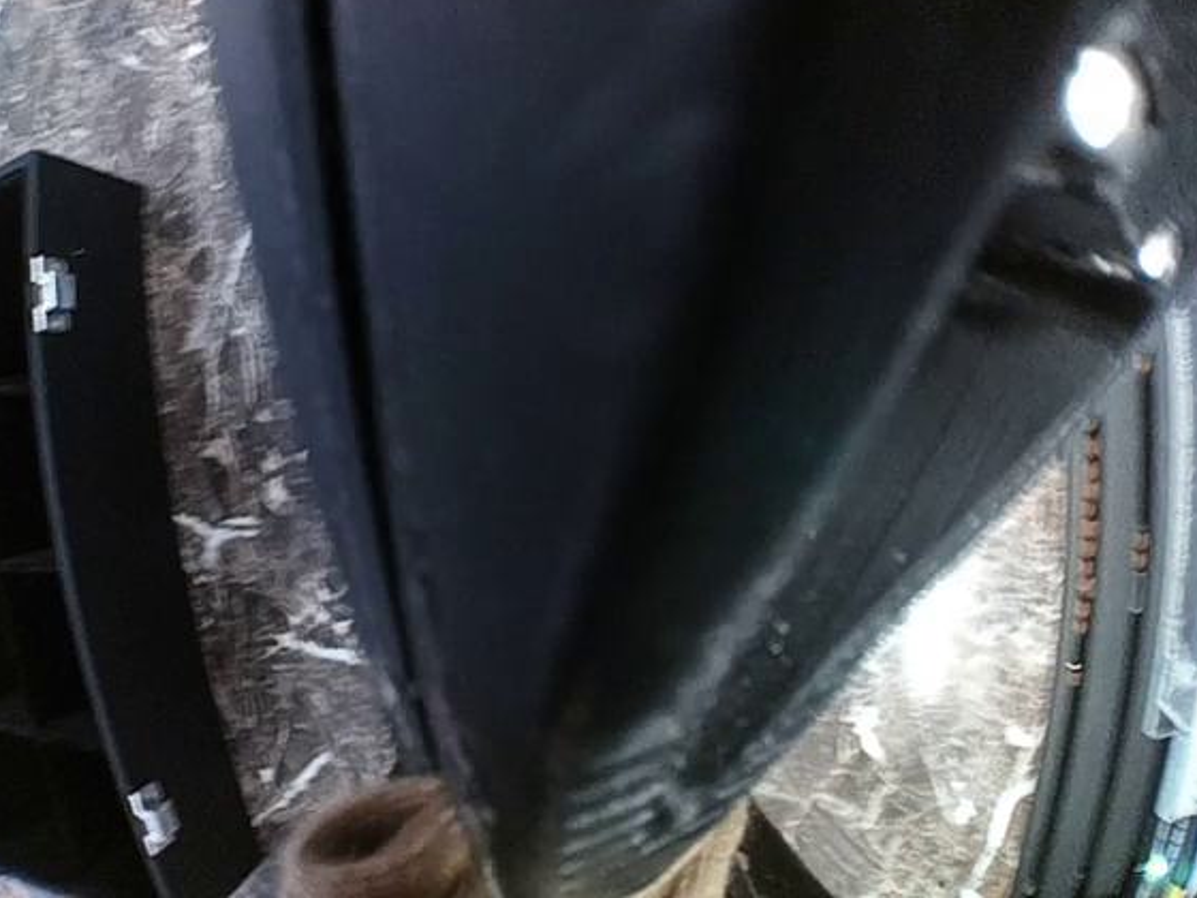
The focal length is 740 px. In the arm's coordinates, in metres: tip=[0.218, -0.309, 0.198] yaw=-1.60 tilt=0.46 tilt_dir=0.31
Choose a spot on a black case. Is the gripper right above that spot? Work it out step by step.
Black case: at (35, 621)
Spot straight below the gripper: (637, 536)
Error right in the image ≈ -0.288 m
Error up in the image ≈ -0.052 m
Image right, in the arm's axes = (cos(yaw), sin(yaw)) = (cos(-1.60), sin(-1.60)) = (-0.029, -1.000)
Image up, in the arm's axes = (-sin(yaw), cos(yaw)) = (1.000, -0.029)
Move = error right · image right + error up · image up = -0.288 · (-0.029, -1.000) + (-0.052) · (1.000, -0.029) = (-0.044, 0.290) m
Target = tip + move = (0.218, -0.309) + (-0.044, 0.290) = (0.174, -0.019) m
Distance to move = √((-0.044)² + 0.290²) = 0.293 m
Lined up (within 0.02 m)? 0.293 ≥ 0.02, so no
